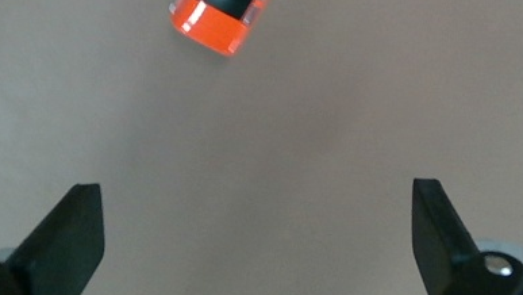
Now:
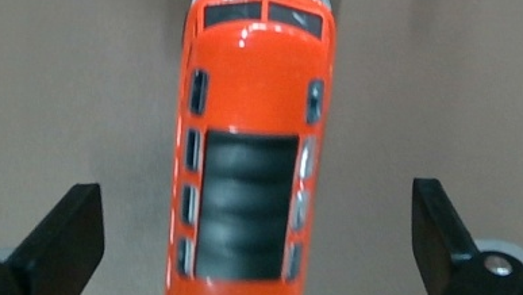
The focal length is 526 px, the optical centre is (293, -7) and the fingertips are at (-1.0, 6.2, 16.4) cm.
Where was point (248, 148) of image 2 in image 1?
out of view
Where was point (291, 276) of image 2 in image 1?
[247, 22]
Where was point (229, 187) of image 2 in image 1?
out of view
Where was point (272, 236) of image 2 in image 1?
out of view
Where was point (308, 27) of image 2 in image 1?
out of view
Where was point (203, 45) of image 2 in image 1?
out of view
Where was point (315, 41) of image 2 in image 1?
out of view
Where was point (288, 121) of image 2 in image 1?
out of view
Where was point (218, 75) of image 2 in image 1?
out of view
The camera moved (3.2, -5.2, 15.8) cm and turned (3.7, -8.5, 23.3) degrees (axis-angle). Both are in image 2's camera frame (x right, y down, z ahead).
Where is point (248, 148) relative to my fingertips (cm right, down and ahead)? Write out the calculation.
In image 1: out of view, so can't triangulate
Estimated depth ≈ 15.4 cm
Right of the camera = (x - centre x) × depth / focal length = (248 - 293) × 15.4 / 526 = -1.3 cm
Down from the camera = (y - centre y) × depth / focal length = (148 - (-7)) × 15.4 / 526 = 4.5 cm
From the fingertips = (right, down, depth) - fingertips = (-1.3, 4.5, 15.4) - (-1.0, 6.2, 16.4) = (-0.3, -1.7, -1.0) cm
Between the fingers? maybe
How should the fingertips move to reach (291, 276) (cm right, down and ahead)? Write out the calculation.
In image 1: (247, 22)
Lens distortion: small
Without the rotation = (247, 22) rotated by (-3.7, 8.5, -23.3) degrees = (345, 56)
Parallax in y = 56 - 276 = -220 px
Pixels from centre = 56 - (-7) = 63 px
Depth = (focal length × move down - pixels from centre × move ahead) / parallax = (526 × (-5.2) - 63 × 15.8) / (-220) = (-2735.2 - 995.4) / (-220) = -3730.6 / (-220) = 17.0 cm
Right of the camera = (x - centre x) × depth / focal length = (291 - 293) × 17.0 / 526 = -0.1 cm
Down from the camera = (y - centre y) × depth / focal length = (276 - (-7)) × 17.0 / 526 = 9.1 cm
From the fingertips = (right, down, depth) - fingertips = (-0.1, 9.1, 17.0) - (-1.0, 6.2, 16.4) = (0.9, 2.9, 0.6) cm
Between the fingers? no
